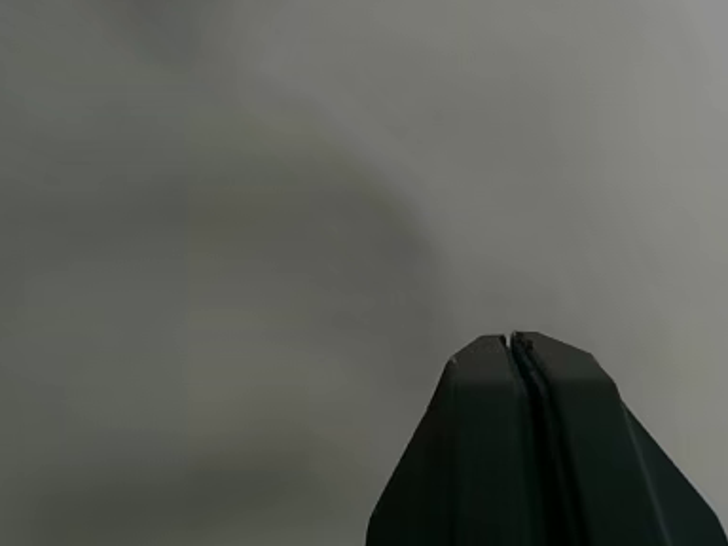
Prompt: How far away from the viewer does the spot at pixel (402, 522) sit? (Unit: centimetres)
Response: About 6.6 cm

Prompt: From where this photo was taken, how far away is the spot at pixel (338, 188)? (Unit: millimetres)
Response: About 132 mm

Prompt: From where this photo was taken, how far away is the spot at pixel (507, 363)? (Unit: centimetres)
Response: About 8.1 cm

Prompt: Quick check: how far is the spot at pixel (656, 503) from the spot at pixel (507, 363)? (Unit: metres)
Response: About 0.023 m

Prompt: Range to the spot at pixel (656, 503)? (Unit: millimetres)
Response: About 62 mm

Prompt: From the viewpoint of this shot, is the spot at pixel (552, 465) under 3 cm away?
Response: Nope

